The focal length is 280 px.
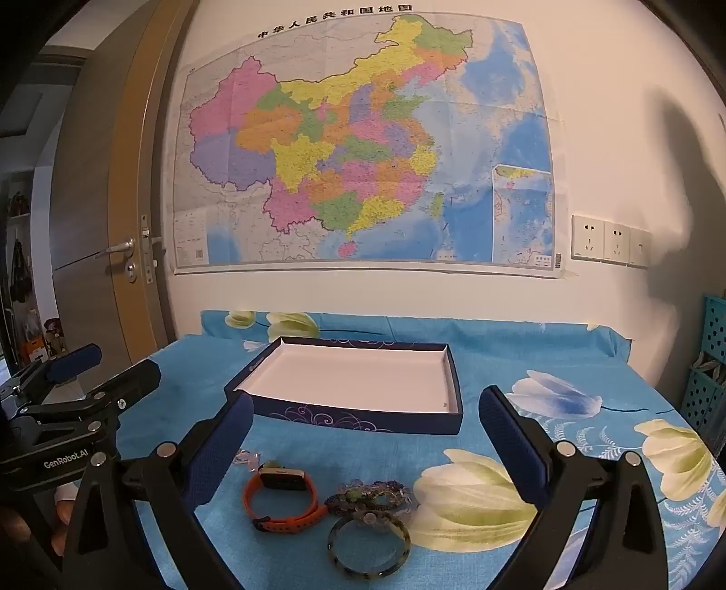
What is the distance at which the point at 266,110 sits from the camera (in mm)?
463

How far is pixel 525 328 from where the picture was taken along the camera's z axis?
1.569 feet

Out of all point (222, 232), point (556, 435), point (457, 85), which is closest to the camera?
point (556, 435)

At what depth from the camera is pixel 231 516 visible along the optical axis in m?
0.173

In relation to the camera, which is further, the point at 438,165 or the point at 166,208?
the point at 166,208

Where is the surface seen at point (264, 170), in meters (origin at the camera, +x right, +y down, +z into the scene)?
(-0.213, -0.306, 0.508)

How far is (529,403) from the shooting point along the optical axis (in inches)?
12.36

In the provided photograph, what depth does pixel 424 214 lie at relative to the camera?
0.476 m

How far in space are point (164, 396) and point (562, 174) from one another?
2.624 ft

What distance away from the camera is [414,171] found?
45.3 cm

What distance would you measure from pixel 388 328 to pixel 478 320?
178mm

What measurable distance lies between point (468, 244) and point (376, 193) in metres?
0.194

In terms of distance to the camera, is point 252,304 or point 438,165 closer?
point 438,165

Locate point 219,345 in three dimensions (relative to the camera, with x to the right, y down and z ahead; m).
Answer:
(-0.300, 0.064, 0.517)

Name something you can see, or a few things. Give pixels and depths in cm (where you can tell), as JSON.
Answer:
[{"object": "orange smartwatch", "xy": [282, 499], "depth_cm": 20.2}, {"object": "beaded bracelet", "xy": [370, 496]}, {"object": "blue floral cloth", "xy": [522, 363], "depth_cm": 41.9}, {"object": "shallow dark-blue box", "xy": [363, 420], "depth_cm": 29.3}, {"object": "mottled bangle", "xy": [369, 545]}]

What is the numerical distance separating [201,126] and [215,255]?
0.355 meters

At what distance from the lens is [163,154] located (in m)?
0.542

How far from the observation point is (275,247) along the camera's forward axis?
554 mm
